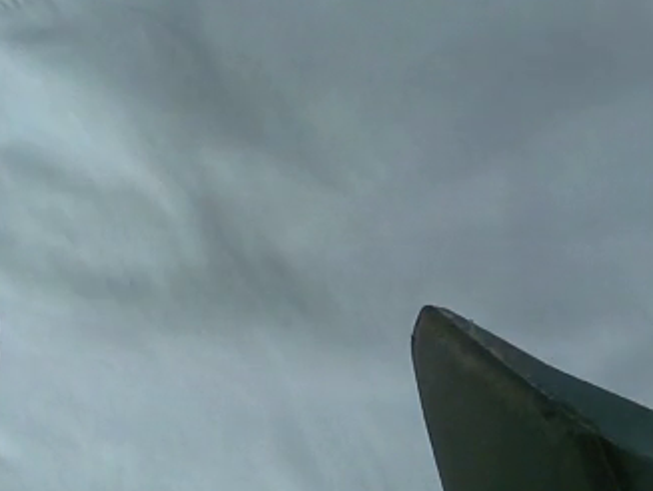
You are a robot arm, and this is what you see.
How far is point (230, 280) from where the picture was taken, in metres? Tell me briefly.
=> Roughly 0.182 metres from the viewpoint.
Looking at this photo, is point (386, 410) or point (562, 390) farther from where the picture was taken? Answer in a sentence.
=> I'd go with point (386, 410).
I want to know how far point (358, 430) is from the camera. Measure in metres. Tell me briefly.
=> Roughly 0.221 metres.
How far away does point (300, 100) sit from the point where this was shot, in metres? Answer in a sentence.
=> Its depth is about 0.174 metres.
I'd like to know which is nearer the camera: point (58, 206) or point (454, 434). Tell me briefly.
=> Should be point (454, 434).
